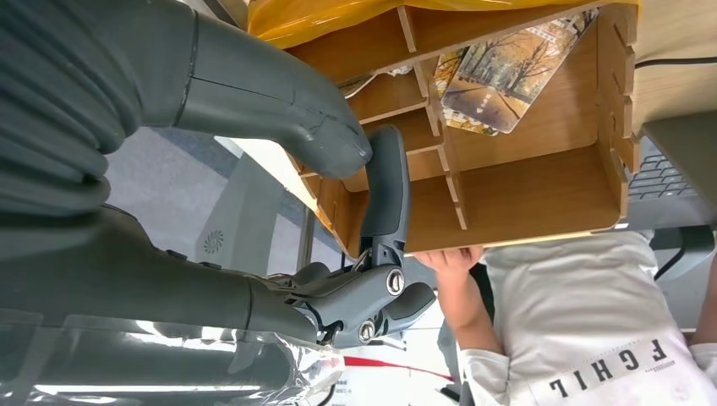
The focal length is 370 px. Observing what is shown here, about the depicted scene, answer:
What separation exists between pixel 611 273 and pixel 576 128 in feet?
2.022

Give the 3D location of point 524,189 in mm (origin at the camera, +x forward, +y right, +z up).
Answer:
(258, 119, 12)

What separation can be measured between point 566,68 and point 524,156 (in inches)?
2.59

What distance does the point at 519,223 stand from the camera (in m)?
0.250

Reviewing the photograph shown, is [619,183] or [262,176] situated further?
[262,176]

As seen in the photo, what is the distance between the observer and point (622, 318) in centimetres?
66.8

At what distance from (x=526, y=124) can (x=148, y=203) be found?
2616mm

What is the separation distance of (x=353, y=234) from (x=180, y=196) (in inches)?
89.70

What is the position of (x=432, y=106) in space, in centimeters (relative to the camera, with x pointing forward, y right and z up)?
(21.1, 4.3, 5.9)

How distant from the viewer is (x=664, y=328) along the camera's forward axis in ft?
2.113

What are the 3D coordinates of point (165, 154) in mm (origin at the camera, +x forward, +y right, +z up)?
(1891, -1005, 277)

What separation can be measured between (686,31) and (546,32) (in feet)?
0.406

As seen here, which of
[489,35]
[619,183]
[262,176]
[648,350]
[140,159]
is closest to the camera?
[489,35]

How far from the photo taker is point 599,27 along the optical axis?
20.4cm

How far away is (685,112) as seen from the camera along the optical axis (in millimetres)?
313

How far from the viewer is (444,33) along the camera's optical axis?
18.8 centimetres

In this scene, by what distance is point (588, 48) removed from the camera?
21.4cm

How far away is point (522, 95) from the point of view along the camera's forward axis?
0.235 m

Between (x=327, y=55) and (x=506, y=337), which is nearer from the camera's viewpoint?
(x=327, y=55)

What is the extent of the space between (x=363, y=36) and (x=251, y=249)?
1.281 m

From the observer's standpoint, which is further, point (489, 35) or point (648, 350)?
point (648, 350)

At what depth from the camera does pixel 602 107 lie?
8.81 inches

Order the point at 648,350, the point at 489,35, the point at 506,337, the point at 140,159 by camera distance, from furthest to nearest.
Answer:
the point at 140,159, the point at 506,337, the point at 648,350, the point at 489,35
